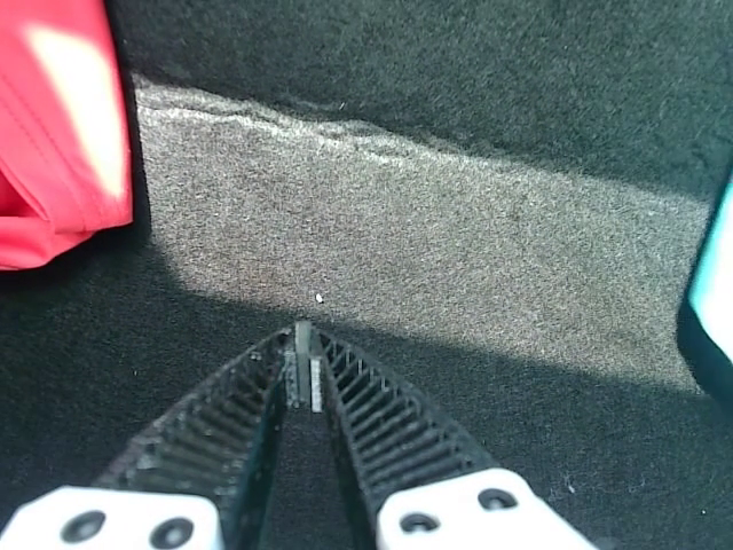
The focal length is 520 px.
Q: the spot at pixel [497, 490] further from lens than the red shirt at pixel [58, 126]
A: No.
Q: Can you tell how far the spot at pixel [293, 228] is from the camera? [centimeters]
A: 20.2 cm.
Q: What distance separates the spot at pixel [99, 250] from the camera? [centimeters]
A: 20.3 cm.
Q: please estimate depth for the spot at pixel [639, 400]
[centimeters]
A: 22.1 cm.
Q: Camera distance of the spot at pixel [272, 411]? [centimeters]
A: 10.7 cm.
Q: Checking: how far is the spot at pixel [565, 80] from my camera right now? [centimeters]
A: 19.1 cm.
Q: Checking: how far is the spot at pixel [593, 96] from my camera right now? [centimeters]
A: 19.2 cm.
Q: what is distance between the spot at pixel [593, 96] and the red shirt at pixel [58, 126]
[centimeters]
A: 18.8 cm.
